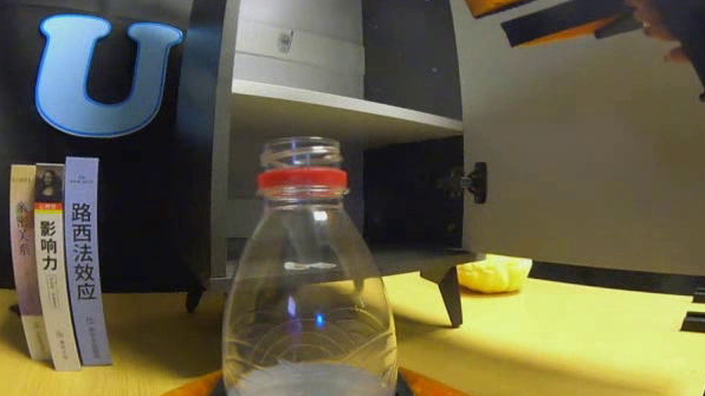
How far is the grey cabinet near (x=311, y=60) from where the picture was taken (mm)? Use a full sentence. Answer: The estimated depth of the grey cabinet near (x=311, y=60) from the camera is 687mm.
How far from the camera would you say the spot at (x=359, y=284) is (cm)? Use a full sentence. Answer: The spot at (x=359, y=284) appears at a camera distance of 10.4cm.
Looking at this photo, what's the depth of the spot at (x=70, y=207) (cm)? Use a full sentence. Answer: From the viewpoint of this photo, the spot at (x=70, y=207) is 29.5cm away.
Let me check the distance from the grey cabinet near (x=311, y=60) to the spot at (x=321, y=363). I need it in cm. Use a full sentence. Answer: The actual distance between the grey cabinet near (x=311, y=60) and the spot at (x=321, y=363) is close to 69.3cm.
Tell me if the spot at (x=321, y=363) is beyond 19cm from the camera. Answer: No
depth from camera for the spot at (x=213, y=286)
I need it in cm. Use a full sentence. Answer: The spot at (x=213, y=286) lies at roughly 32.3cm from the camera.
